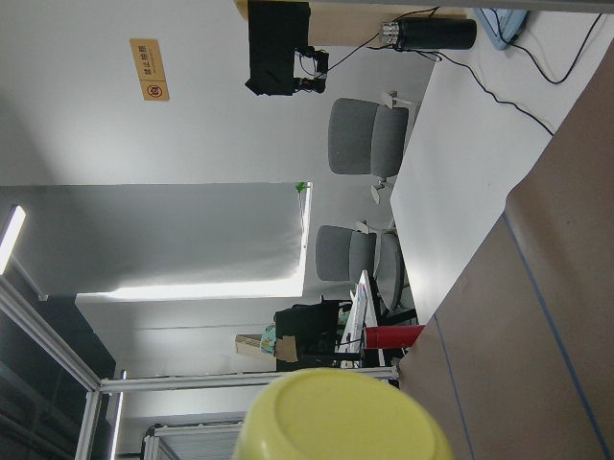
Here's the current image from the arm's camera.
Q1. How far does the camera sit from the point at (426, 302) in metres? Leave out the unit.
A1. 1.42

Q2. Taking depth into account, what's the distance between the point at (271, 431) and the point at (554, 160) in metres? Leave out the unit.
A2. 0.61

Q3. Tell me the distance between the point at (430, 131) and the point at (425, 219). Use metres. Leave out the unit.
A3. 0.28

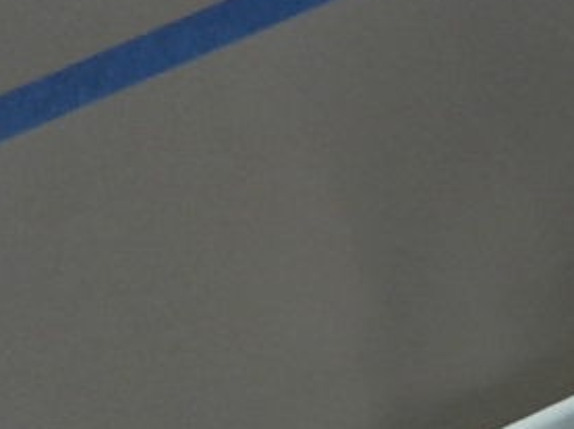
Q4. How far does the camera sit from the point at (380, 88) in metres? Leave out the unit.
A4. 0.22

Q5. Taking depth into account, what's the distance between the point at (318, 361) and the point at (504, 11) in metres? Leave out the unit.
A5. 0.09

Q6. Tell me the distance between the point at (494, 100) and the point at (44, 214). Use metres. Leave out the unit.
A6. 0.10

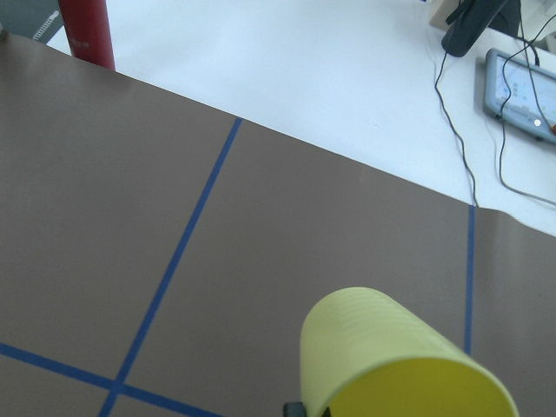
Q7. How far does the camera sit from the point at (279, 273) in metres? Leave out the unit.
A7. 0.52

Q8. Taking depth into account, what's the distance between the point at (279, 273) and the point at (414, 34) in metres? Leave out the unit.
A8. 0.79

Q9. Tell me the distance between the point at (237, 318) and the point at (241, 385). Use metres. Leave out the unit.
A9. 0.07

